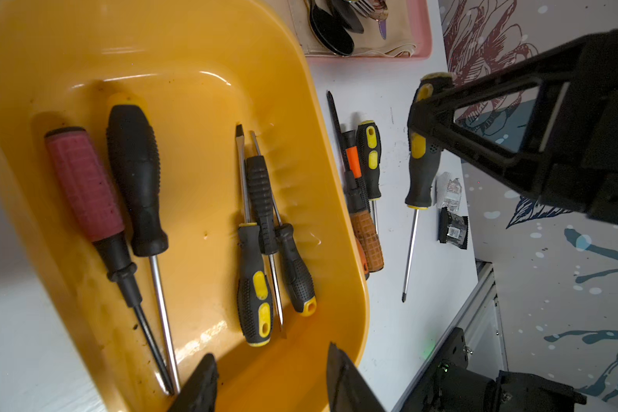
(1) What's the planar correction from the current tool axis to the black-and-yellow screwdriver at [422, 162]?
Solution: It's 9.1 centimeters to the right and 4.2 centimeters up.
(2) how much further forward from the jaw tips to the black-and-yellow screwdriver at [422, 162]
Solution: About 9.3 centimeters along the axis.
